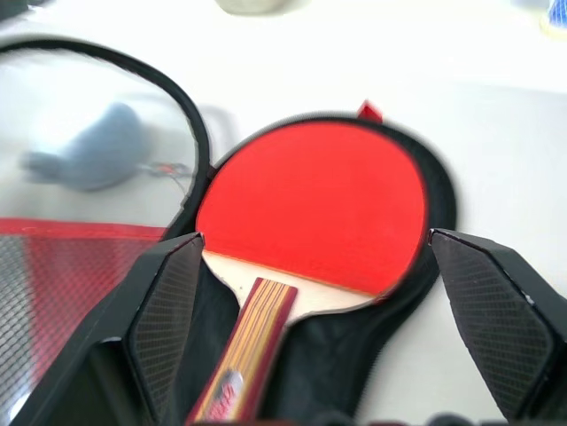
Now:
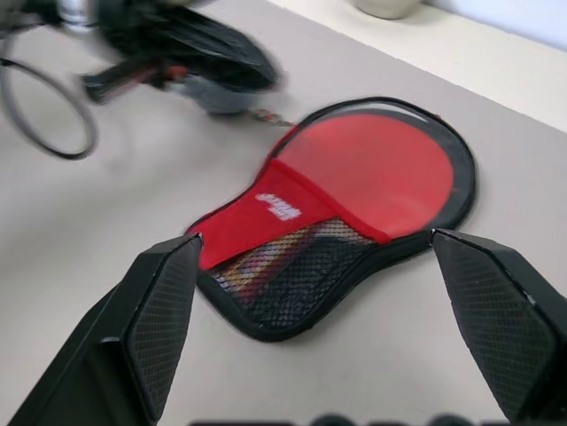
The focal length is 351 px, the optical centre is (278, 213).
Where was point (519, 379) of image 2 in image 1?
on the gripper
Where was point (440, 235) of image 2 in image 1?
on the gripper
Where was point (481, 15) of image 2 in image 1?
out of view
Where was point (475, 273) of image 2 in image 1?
on the gripper
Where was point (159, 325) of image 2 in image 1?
on the gripper
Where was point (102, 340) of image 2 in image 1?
on the gripper
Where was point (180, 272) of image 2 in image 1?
on the gripper
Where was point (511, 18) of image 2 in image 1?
out of view
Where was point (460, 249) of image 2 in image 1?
on the gripper
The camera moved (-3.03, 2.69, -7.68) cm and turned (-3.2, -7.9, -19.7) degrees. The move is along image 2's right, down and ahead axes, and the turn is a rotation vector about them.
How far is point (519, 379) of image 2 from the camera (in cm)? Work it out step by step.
Same point in image 1: it moves with the camera, so can't triangulate
Depth ≈ 6.7 cm
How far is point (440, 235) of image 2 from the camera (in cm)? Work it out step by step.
Same point in image 1: it moves with the camera, so can't triangulate
Depth ≈ 10.2 cm
